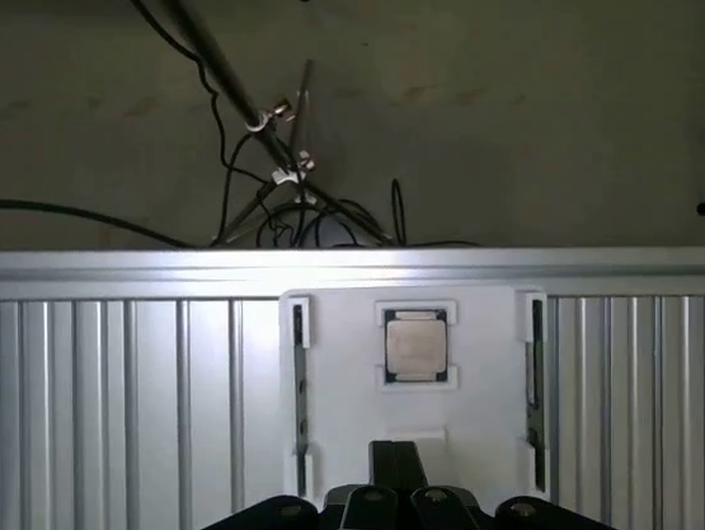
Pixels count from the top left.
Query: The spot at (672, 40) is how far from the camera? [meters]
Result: Depth: 1.274 meters.
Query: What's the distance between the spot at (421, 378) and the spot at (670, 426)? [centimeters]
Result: Approximately 19.9 centimeters.
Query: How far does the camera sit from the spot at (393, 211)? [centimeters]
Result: Roughly 122.4 centimeters from the viewpoint.
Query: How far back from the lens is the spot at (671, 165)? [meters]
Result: I'd estimate 1.248 meters.
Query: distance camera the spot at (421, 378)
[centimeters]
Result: It's about 35.5 centimeters away.
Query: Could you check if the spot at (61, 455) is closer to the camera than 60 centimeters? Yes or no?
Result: Yes.
